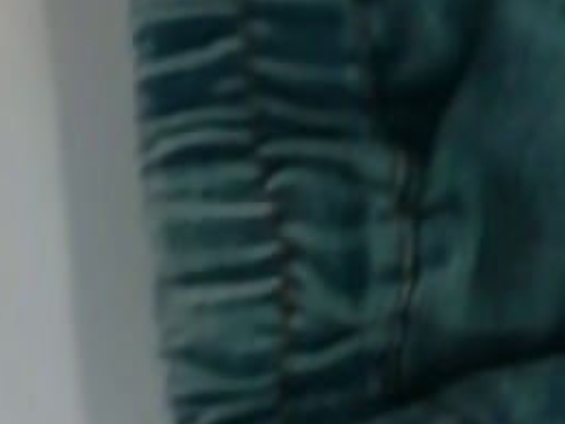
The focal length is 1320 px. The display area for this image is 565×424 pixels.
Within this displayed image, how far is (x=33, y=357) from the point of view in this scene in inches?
7.72

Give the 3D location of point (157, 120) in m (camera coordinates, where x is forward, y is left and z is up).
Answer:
(0.200, 0.019, 0.014)

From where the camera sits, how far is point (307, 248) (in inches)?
8.04

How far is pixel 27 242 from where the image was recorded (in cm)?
19.9

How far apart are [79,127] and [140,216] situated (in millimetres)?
16

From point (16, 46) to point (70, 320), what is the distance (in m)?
0.042

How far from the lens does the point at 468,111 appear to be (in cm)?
21.7

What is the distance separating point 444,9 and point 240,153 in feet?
0.152

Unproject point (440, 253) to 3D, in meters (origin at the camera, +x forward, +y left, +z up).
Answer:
(0.211, -0.025, -0.007)

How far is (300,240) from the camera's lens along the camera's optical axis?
0.669 feet

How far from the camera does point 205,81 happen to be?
0.670 ft

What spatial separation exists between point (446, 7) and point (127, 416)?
0.282 ft

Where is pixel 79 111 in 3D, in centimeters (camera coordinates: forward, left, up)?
(20.8, 3.1, 1.5)

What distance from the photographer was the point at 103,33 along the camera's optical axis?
0.212m

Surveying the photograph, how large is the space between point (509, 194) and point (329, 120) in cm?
3.2

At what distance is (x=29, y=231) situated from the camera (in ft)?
0.655

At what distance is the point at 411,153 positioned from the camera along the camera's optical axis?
214 millimetres
